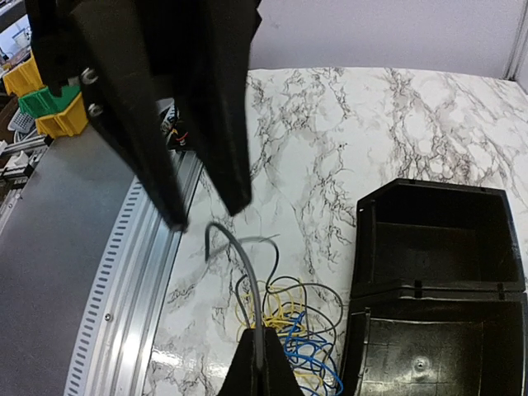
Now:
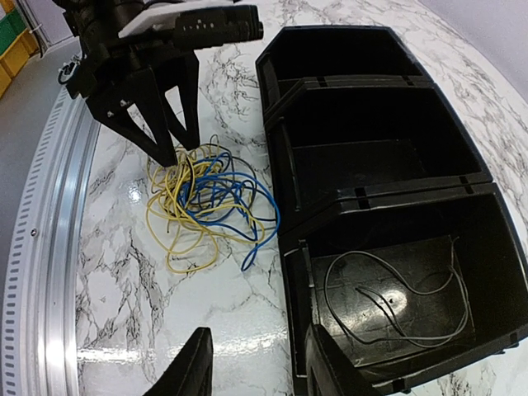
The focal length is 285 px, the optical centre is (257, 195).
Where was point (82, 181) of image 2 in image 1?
[160, 285]
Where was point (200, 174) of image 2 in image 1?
[277, 329]
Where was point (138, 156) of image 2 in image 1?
[220, 279]
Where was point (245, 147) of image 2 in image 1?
[326, 304]
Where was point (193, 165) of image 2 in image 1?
[273, 320]
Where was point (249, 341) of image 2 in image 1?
out of view
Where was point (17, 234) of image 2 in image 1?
[90, 308]
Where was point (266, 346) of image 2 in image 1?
out of view
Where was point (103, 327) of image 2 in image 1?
out of view
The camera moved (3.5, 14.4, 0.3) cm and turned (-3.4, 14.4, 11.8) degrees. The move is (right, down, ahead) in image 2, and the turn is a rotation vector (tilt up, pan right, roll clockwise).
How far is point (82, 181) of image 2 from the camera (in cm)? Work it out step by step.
In image 1: (160, 285)
Lens distortion: too large to triangulate
Depth ≈ 30.8 cm
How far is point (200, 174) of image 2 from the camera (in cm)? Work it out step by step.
In image 1: (277, 329)
Lens distortion: too large to triangulate
Depth ≈ 27.9 cm
